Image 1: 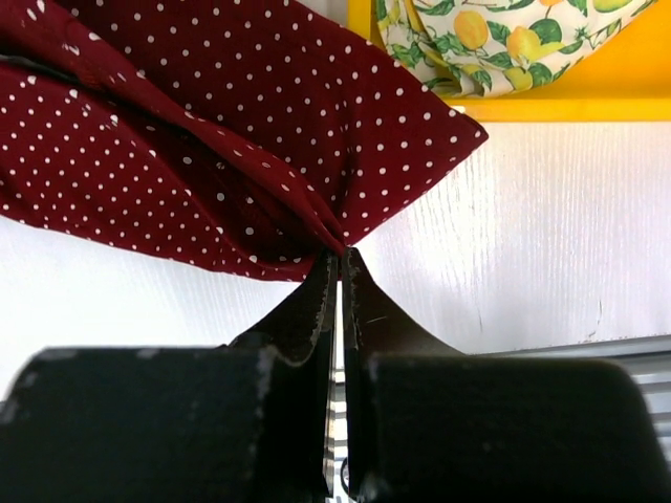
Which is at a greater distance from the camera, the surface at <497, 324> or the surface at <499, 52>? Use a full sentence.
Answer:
Out of the surface at <497, 324> and the surface at <499, 52>, the one further from the camera is the surface at <497, 324>.
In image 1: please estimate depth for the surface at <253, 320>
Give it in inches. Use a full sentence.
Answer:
The z-distance from the camera to the surface at <253, 320> is 13.0 inches.
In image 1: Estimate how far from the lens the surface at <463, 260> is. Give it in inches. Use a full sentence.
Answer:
Seen from the camera, the surface at <463, 260> lies at a depth of 12.3 inches.
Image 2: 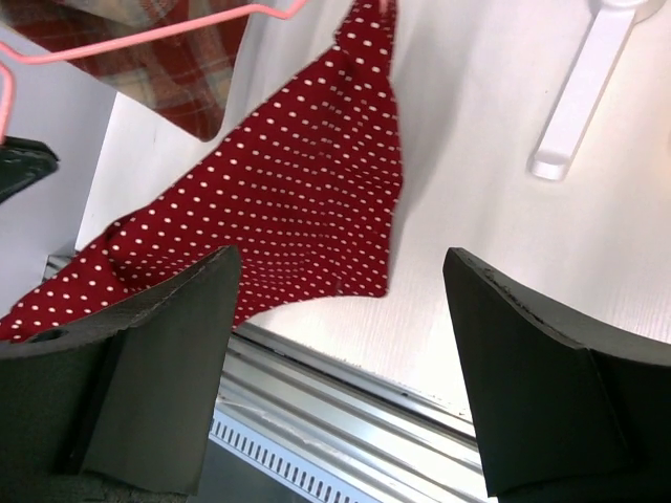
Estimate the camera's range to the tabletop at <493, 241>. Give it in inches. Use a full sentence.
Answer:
The depth of the tabletop at <493, 241> is 16.5 inches.
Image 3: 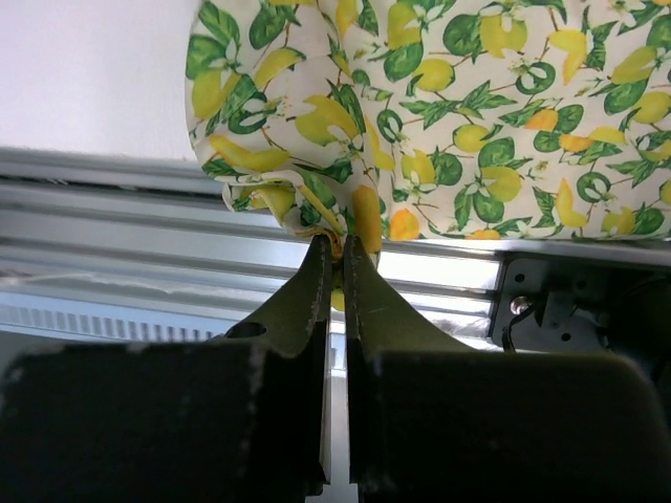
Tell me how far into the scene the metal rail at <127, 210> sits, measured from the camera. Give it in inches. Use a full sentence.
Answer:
Seen from the camera, the metal rail at <127, 210> lies at a depth of 12.4 inches.
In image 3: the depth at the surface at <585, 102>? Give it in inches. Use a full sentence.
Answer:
From where the picture was taken, the surface at <585, 102> is about 9.0 inches away.
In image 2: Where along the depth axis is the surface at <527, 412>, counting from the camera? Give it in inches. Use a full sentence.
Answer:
The surface at <527, 412> has a depth from the camera of 3.4 inches.
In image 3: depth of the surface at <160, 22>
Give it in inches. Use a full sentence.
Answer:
The range from the camera to the surface at <160, 22> is 11.2 inches.
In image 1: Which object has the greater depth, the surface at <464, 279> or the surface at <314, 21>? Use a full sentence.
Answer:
Between the surface at <464, 279> and the surface at <314, 21>, the more distant from the lens is the surface at <464, 279>.
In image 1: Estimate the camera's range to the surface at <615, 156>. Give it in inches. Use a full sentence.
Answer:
The distance between the lens and the surface at <615, 156> is 11.6 inches.
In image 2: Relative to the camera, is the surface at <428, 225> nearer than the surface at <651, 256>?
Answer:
nope
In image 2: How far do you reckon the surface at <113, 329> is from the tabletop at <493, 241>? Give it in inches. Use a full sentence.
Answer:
The straight-line distance between the surface at <113, 329> and the tabletop at <493, 241> is 15.9 inches.
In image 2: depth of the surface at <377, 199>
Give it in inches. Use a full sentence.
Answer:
The surface at <377, 199> has a depth from the camera of 14.9 inches.
